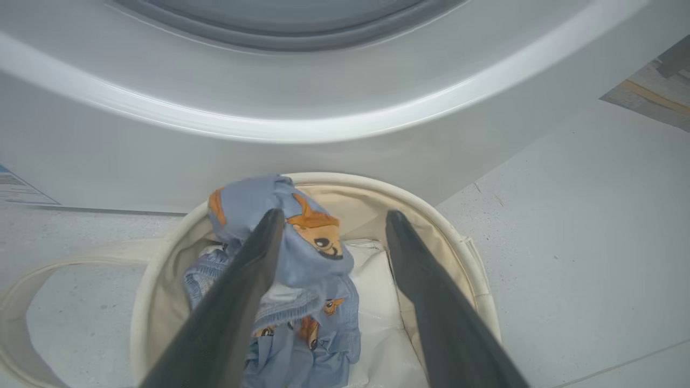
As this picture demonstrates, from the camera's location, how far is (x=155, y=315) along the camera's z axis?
0.23m

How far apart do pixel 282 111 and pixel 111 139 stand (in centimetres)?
15.3

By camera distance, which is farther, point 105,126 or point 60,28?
point 105,126

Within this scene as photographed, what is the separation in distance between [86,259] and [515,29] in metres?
0.57

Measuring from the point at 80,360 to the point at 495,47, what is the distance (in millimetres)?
575

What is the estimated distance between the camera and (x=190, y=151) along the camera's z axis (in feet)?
0.80

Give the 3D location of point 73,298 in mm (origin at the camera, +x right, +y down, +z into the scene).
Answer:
(-380, 155, 351)

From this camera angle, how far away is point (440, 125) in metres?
0.23

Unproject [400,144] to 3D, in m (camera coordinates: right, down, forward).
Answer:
(0.053, -0.041, 0.251)

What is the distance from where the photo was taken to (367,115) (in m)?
0.23

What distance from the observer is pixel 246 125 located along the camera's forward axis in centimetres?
23.3

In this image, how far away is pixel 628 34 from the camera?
156 mm

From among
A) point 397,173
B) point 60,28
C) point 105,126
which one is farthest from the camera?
point 397,173

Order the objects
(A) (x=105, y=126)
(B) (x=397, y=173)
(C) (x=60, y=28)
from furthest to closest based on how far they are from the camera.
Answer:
(B) (x=397, y=173) → (A) (x=105, y=126) → (C) (x=60, y=28)

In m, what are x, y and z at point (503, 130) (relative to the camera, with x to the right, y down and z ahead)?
(0.148, -0.053, 0.243)

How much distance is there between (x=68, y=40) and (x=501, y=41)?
0.932 ft

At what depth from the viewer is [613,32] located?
156 mm

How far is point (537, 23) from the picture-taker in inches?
6.58

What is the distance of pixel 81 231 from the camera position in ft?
1.25

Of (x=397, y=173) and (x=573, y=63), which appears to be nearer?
(x=573, y=63)

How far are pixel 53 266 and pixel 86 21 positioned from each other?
1.311 feet

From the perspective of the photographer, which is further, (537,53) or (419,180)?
(419,180)

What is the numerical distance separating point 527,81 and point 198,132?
10.39 inches
